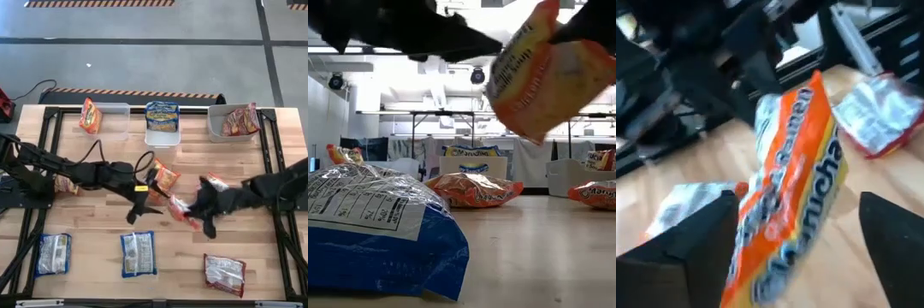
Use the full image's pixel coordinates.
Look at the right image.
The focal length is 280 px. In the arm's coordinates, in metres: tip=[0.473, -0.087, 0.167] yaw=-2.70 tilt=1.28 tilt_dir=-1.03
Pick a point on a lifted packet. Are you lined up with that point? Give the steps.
Lifted packet: at (789, 183)
Going straight down, the gripper lands at: (813, 229)
Gap right in the image ≈ -0.005 m
Gap up in the image ≈ 0.015 m
Image right, in the arm's axes = (cos(yaw), sin(yaw)) = (cos(-2.70), sin(-2.70)) = (-0.904, -0.427)
Image up, in the arm's axes = (-sin(yaw), cos(yaw)) = (0.427, -0.904)
Move = gap right × image right + gap up × image up = -0.005 × (-0.904, -0.427) + 0.015 × (0.427, -0.904) = (0.011, -0.011) m
Goal = tip + move = (0.473, -0.087) + (0.011, -0.011) = (0.484, -0.098) m
Distance to move = √(0.011² + (-0.011)²) = 0.016 m
Lined up (within 0.02 m)? 0.016 < 0.02, so yes
